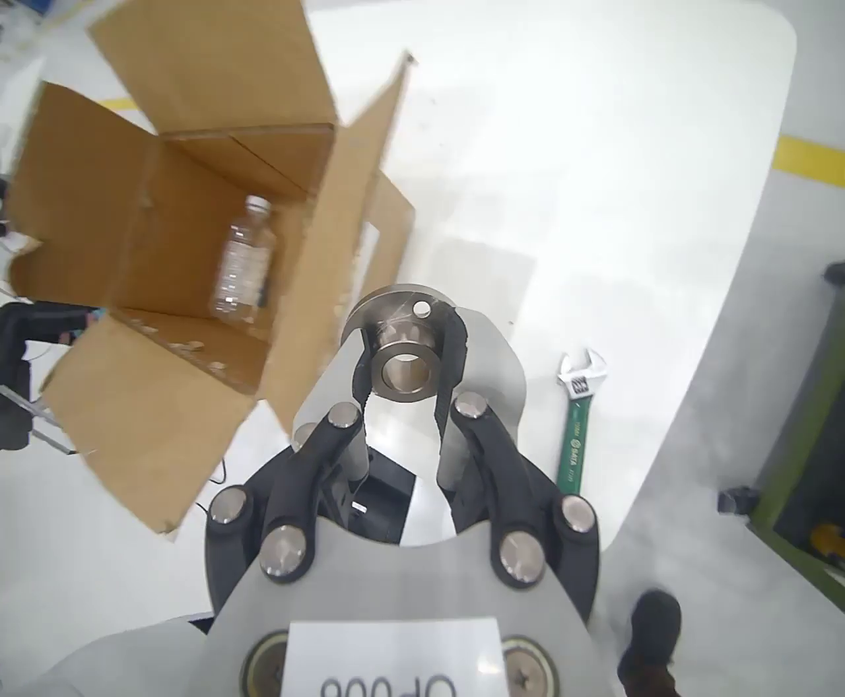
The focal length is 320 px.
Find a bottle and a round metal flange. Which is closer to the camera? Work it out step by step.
Bottle: at (239, 291), depth ≈ 45.1 cm
Round metal flange: at (403, 320), depth ≈ 12.5 cm
Comparison: 12.5 < 45.1
Closer: round metal flange
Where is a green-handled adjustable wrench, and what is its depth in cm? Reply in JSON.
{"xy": [582, 383], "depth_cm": 30.0}
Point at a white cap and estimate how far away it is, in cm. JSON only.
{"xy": [253, 202], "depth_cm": 44.4}
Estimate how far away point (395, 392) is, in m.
0.13
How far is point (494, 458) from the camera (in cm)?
7.4
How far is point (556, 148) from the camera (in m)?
0.33
